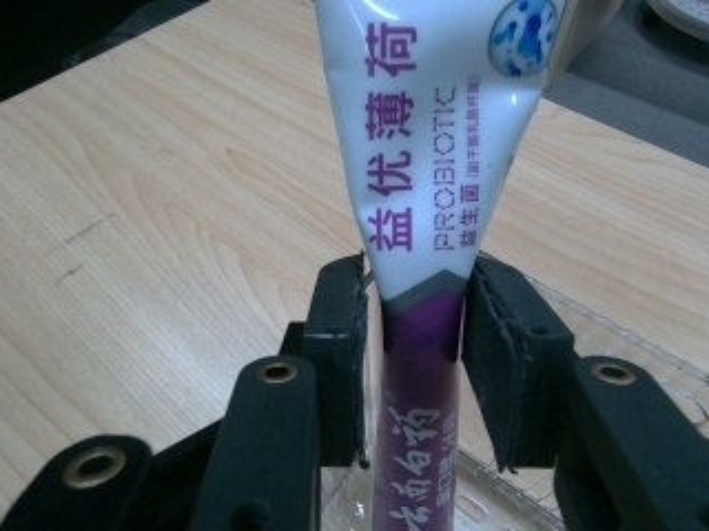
<question>Need depth of the spot at (211,158) from the camera.</question>
<answer>30.8 centimeters.</answer>
<question>For this image, is the camera closer to the spot at (311,111) or not, when compared with the spot at (156,439)?</question>
<answer>No.</answer>
<question>Looking at this photo, what's the depth of the spot at (570,186)?</question>
<answer>29.2 centimeters.</answer>
<question>Checking: how far is the spot at (98,27) from my camera right now?</question>
<answer>126.7 centimeters.</answer>
<question>Compute the depth of the spot at (251,78) in camera coordinates.</question>
<answer>35.7 centimeters.</answer>
<question>Let me know the depth of the spot at (608,273).</question>
<answer>25.5 centimeters.</answer>
